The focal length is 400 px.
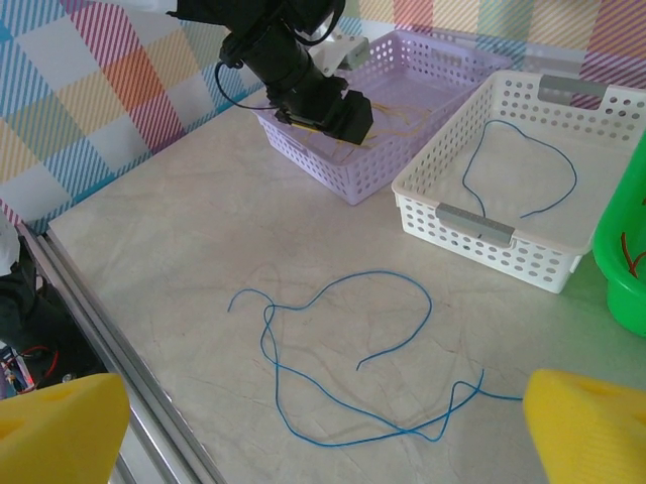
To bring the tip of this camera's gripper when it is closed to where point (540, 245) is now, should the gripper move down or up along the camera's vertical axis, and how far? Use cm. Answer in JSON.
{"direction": "up", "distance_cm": 3.3}

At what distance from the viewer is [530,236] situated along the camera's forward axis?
373 mm

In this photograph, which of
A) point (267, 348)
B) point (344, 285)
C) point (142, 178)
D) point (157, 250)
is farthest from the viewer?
point (142, 178)

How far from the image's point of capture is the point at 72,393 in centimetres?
8.0

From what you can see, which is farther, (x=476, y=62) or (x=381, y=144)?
(x=476, y=62)

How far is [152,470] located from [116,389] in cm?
36.0

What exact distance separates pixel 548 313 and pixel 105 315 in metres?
0.538

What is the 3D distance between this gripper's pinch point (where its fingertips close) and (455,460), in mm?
310

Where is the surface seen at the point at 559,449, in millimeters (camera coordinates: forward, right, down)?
(82, 50, 43)

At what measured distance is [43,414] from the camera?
0.072m

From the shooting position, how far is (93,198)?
72.0 cm

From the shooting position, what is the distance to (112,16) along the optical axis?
67.0 cm

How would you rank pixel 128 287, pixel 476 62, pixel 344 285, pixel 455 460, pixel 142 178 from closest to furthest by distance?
pixel 455 460, pixel 344 285, pixel 128 287, pixel 476 62, pixel 142 178

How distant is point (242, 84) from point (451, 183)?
57.9 cm

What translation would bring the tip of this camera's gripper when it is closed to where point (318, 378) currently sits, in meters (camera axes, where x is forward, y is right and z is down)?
(0.317, -0.001, 0.105)

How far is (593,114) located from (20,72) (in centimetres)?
84.7

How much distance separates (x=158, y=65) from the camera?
76.0cm

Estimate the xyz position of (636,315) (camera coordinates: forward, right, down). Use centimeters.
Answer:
(34.1, 27.6, 6.2)

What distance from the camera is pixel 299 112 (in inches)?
18.04

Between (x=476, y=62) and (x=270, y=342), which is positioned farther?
(x=476, y=62)

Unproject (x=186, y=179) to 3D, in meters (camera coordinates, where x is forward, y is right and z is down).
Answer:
(0.697, -0.232, -0.112)

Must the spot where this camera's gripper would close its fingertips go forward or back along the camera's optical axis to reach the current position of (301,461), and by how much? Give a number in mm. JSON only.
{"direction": "forward", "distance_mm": 268}

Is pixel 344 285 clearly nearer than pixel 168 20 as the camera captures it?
Yes

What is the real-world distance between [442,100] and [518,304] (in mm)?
422

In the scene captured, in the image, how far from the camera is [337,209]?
22.44 inches

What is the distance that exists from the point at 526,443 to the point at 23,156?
82.2cm

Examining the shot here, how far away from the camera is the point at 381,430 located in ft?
1.197
